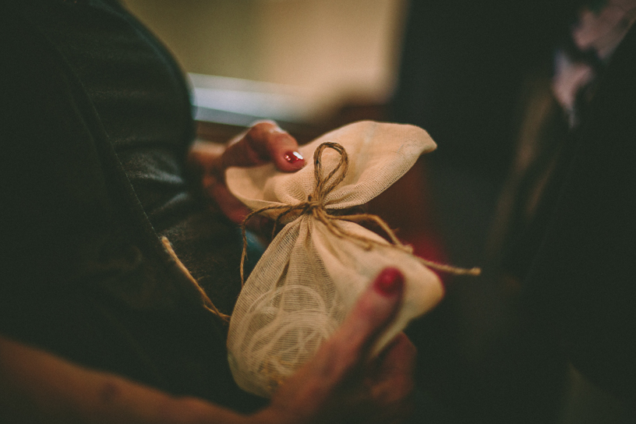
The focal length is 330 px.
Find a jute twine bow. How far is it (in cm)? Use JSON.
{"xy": [330, 219], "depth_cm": 17.5}
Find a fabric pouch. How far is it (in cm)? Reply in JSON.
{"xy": [322, 250], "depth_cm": 16.3}
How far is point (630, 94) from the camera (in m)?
0.192
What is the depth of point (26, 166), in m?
0.158
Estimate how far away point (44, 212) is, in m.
0.160
